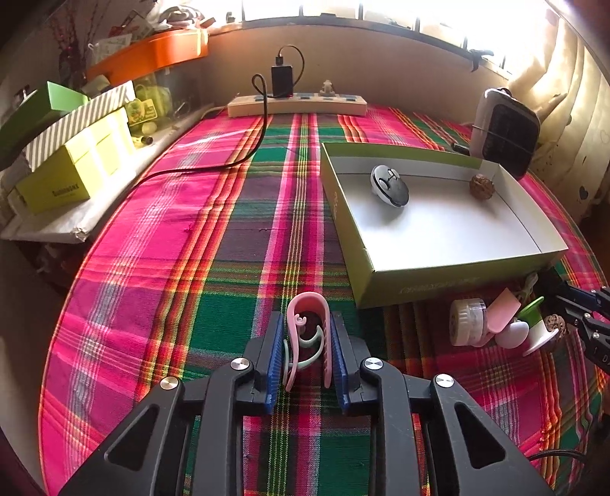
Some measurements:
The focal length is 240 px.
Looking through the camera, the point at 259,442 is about 8.7 cm away.
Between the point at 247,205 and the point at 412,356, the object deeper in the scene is the point at 247,205.
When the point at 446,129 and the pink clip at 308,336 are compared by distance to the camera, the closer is the pink clip at 308,336.
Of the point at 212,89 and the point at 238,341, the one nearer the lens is the point at 238,341.
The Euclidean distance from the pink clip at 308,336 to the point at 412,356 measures 6.0 cm.
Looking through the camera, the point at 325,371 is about 10.7 cm away.
